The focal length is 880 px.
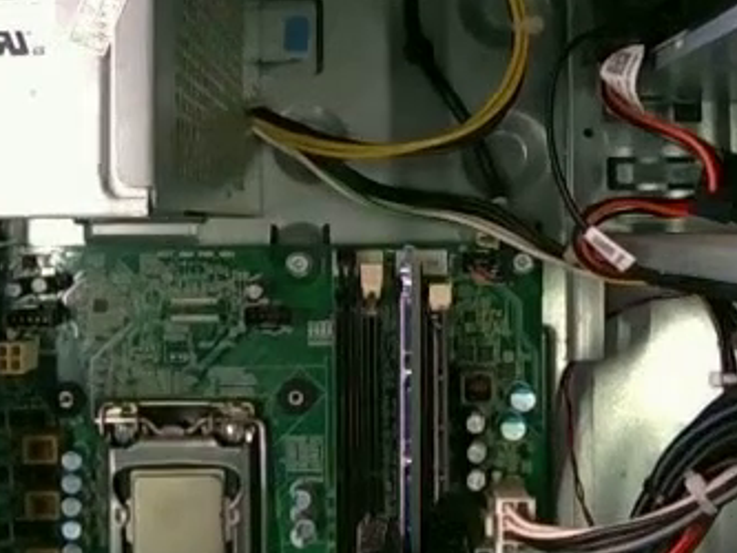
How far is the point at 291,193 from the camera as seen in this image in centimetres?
29.4

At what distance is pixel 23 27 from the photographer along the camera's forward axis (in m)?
0.141

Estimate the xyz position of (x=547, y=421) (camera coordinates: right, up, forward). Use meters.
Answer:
(0.059, -0.048, 0.296)

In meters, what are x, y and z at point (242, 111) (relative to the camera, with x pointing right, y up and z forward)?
(-0.037, 0.049, 0.255)

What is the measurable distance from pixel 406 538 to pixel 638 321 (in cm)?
17.6

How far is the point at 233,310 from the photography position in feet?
0.940

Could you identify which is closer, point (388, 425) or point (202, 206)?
point (202, 206)

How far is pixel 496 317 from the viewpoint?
287mm

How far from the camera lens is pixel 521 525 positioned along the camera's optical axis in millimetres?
263

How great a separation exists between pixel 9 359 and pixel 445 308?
137 millimetres

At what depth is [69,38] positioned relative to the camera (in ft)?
0.464

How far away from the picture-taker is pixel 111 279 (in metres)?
0.286

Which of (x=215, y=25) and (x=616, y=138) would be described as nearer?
(x=215, y=25)

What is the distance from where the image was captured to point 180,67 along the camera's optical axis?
0.165 metres

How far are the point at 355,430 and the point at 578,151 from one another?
0.116m

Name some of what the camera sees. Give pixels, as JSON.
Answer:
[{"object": "ram", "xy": [408, 377]}]

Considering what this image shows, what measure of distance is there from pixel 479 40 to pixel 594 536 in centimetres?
15.9
